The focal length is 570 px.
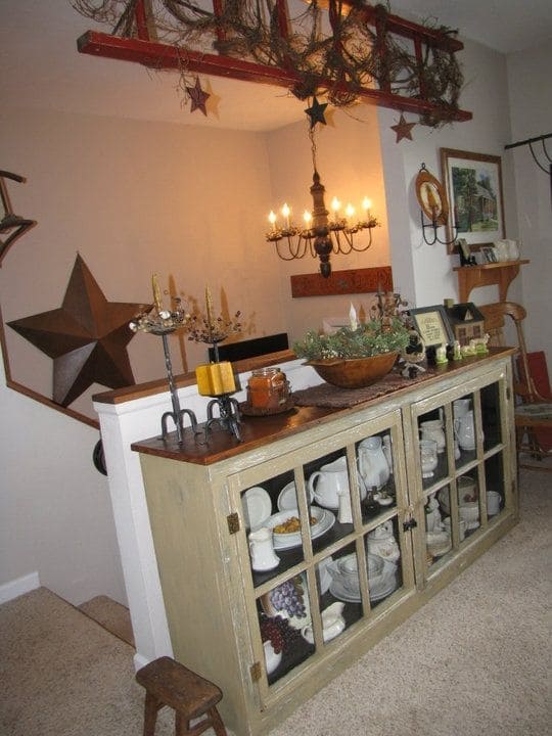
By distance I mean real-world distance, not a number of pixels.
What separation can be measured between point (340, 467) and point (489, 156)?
2501mm

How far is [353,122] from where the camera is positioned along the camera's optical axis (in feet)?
14.0

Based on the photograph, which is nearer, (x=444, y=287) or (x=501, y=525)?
(x=501, y=525)

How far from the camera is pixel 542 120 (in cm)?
361

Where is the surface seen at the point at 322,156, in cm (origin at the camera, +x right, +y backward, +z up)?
(37, -451, 166)

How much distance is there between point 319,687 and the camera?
1.83 m

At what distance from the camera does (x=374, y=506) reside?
204cm

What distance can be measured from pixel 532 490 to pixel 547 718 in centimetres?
171

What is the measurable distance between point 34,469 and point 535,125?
356cm

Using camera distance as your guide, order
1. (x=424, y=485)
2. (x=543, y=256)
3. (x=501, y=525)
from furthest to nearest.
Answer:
(x=543, y=256) → (x=501, y=525) → (x=424, y=485)

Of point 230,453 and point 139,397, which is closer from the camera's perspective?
point 230,453

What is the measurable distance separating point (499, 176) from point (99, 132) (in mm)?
2662

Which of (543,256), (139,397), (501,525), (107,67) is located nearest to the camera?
(139,397)

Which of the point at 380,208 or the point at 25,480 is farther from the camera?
the point at 380,208

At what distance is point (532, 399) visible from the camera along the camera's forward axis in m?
3.29

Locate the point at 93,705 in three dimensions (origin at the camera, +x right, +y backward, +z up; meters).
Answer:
(-0.60, -1.90, -1.12)

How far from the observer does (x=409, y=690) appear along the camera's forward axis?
181 centimetres

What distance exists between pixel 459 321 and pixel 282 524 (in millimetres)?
1491

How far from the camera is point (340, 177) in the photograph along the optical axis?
441 cm

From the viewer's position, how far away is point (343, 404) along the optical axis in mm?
1900

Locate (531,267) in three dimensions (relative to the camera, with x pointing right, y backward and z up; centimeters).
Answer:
(169, -380, 67)

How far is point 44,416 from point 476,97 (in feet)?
9.98

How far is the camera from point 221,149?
467 cm
